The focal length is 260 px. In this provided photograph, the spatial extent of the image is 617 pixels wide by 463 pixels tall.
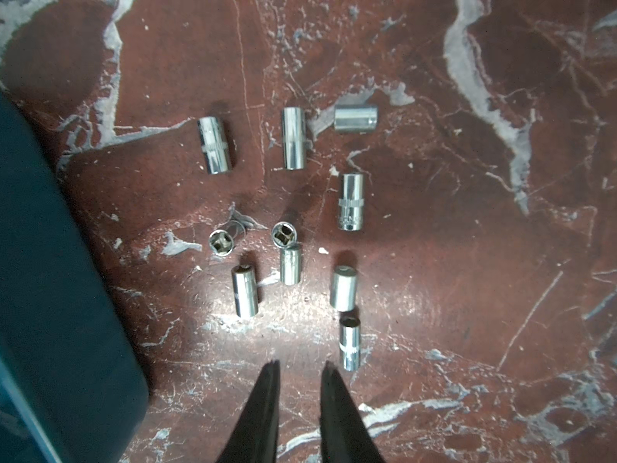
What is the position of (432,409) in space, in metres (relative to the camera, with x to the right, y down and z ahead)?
(0.076, 0.102, 0.164)

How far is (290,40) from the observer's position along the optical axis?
4.72 inches

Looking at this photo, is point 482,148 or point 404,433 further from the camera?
point 404,433

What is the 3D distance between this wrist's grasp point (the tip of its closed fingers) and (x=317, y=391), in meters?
0.09

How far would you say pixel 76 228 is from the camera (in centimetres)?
14.1

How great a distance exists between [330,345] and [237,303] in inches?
2.41

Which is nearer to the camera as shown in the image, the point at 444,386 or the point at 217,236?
the point at 217,236

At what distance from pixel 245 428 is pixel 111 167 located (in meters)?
0.15

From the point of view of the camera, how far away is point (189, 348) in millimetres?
170

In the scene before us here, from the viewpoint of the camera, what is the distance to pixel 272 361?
16.6cm

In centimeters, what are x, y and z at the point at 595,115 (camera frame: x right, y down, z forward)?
(12.5, -4.7, 11.8)

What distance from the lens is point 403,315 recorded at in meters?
0.15

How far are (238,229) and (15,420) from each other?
23.4 cm

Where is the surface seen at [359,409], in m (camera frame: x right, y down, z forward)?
(0.032, 0.106, 0.170)

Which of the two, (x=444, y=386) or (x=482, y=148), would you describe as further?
(x=444, y=386)

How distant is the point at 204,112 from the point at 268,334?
12.4cm

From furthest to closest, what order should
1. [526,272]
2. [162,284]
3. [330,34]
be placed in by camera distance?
[162,284] → [526,272] → [330,34]

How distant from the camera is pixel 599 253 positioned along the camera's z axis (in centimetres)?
13.3

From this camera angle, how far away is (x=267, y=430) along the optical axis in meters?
0.07

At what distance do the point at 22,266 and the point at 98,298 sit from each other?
0.145ft

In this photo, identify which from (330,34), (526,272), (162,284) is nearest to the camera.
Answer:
(330,34)

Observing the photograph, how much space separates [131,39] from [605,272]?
259 millimetres

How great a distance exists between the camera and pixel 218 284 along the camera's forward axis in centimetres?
15.6

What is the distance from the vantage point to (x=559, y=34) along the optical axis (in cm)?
11.2

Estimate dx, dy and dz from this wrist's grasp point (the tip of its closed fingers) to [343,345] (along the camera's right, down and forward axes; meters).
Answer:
(0.023, 0.010, 0.052)

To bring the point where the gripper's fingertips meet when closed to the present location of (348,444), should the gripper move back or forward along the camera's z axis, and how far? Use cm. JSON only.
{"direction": "back", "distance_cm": 3.5}

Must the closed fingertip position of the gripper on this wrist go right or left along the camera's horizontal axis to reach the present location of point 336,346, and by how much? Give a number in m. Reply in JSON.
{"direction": "right", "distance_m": 0.020}
